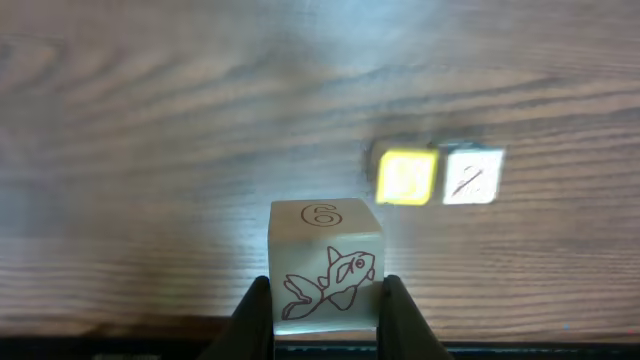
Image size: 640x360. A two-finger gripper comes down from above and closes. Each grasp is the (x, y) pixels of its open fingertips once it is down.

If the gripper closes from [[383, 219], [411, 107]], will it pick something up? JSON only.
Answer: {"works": true}

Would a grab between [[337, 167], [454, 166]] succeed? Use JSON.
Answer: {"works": false, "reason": "blocked"}

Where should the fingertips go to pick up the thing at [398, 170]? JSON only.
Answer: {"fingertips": [[391, 222], [403, 104]]}

